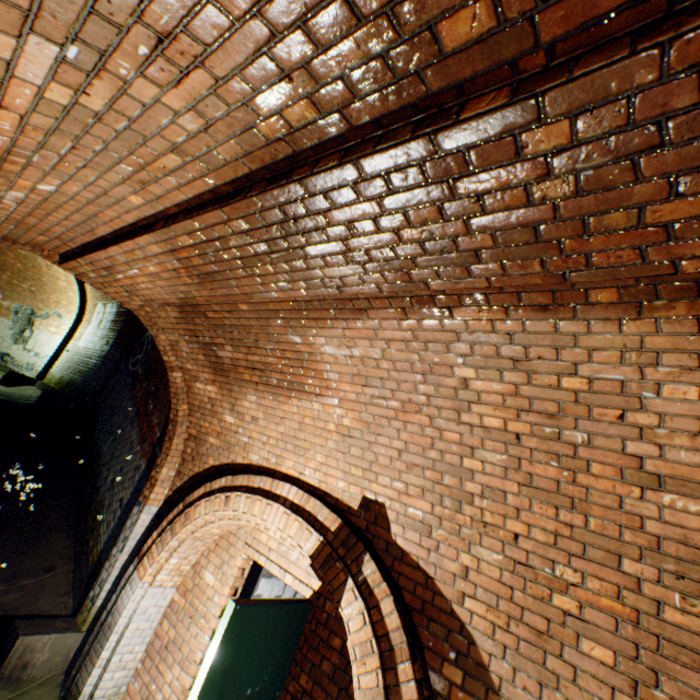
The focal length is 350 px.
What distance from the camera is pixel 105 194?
2283 mm

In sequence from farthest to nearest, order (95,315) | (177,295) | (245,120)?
1. (95,315)
2. (177,295)
3. (245,120)

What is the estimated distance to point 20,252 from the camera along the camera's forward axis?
1321 cm

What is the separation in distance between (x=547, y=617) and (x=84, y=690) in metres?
4.84

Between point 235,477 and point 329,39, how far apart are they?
13.9 ft

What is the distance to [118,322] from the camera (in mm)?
10227

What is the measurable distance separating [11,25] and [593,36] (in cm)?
164

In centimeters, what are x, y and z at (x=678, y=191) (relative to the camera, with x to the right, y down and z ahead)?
(95, -46, 102)

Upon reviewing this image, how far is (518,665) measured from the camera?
2.29 metres

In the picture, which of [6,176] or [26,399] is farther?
[26,399]

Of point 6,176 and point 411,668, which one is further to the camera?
point 411,668

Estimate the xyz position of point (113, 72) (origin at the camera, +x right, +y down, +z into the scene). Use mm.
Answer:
(-834, -977, 1233)

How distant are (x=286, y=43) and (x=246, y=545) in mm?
4611

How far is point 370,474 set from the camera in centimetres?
320

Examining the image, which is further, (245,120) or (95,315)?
(95,315)

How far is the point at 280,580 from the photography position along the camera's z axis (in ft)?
16.4

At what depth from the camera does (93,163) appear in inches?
75.3

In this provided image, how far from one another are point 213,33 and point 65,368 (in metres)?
13.3

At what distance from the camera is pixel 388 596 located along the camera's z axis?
2.70 m

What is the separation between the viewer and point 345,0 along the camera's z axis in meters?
0.90

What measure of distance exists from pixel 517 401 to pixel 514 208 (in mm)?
1344

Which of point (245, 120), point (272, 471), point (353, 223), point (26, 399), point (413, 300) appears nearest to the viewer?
point (245, 120)

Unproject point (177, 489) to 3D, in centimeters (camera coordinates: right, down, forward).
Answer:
(-250, 202, 508)
